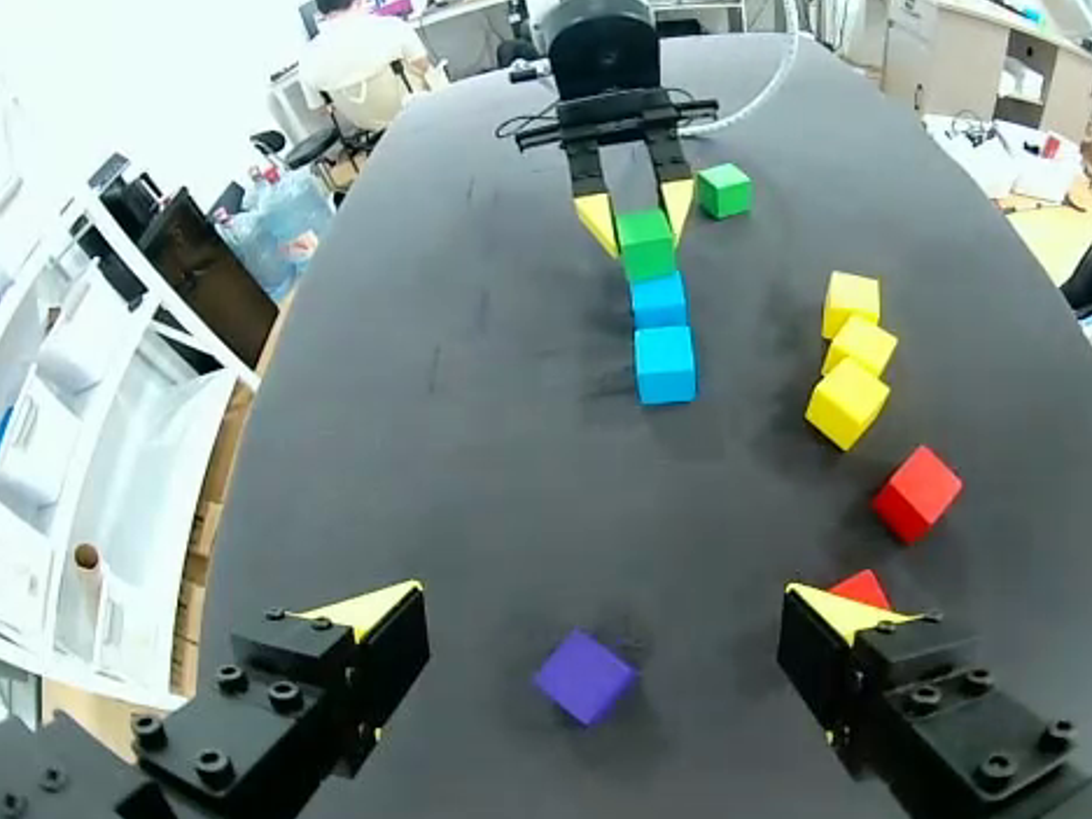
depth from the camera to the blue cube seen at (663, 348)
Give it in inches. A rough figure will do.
That's 10 in.
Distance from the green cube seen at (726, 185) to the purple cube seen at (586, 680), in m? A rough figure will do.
Best guess: 0.33 m.
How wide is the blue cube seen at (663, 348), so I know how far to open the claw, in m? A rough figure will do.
About 0.03 m, judging by the image.
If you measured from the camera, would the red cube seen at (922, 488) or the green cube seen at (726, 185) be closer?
The red cube.
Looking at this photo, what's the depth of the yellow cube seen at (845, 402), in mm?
The camera is 221 mm from the yellow cube seen at (845, 402).
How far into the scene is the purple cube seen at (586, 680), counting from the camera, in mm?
The purple cube seen at (586, 680) sits about 178 mm away.
